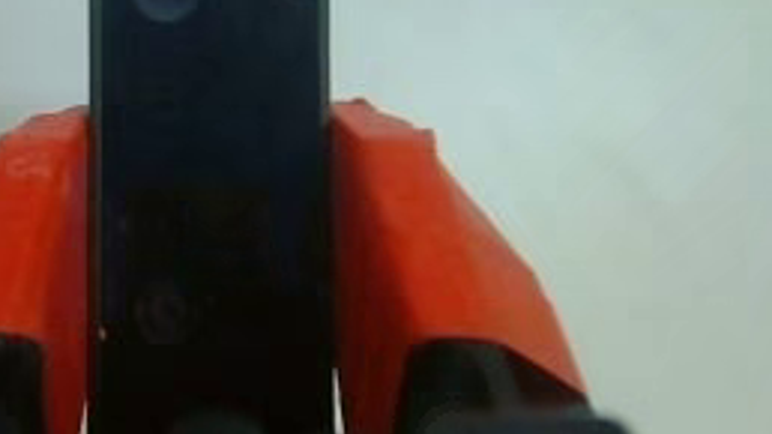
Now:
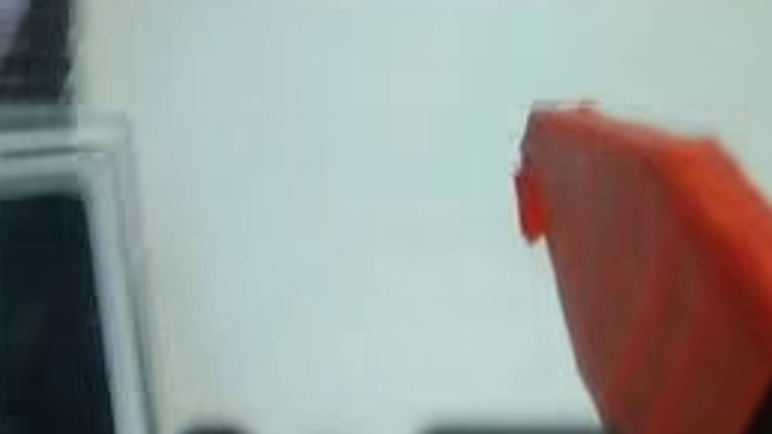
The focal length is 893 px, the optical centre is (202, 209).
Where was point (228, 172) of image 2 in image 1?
out of view
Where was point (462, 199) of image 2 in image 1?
out of view
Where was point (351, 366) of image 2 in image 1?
hidden
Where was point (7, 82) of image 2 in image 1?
out of view
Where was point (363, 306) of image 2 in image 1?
out of view
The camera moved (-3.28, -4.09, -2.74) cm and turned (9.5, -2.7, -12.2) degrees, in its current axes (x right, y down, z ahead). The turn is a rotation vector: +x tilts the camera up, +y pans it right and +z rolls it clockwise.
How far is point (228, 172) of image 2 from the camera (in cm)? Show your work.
Same point in image 1: out of view, so can't triangulate
Depth ≈ 26.2 cm
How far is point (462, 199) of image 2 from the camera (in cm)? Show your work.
Same point in image 1: out of view, so can't triangulate
Depth ≈ 26.7 cm
